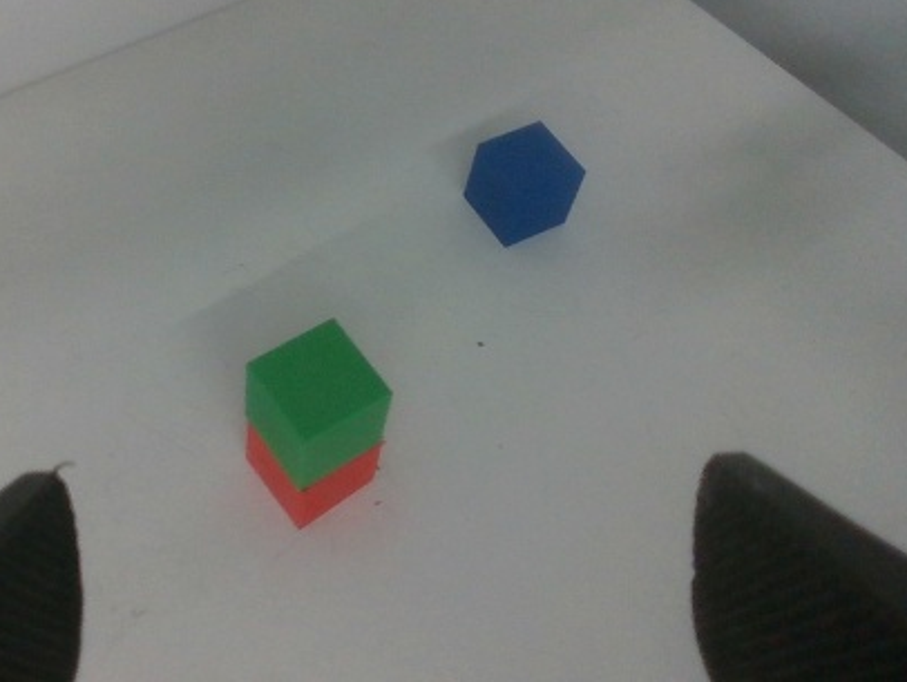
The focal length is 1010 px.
the small matte blue cube @ (526, 175) breadth (cm) ... 7
camera depth of the small matte blue cube @ (526, 175) (cm) ... 62
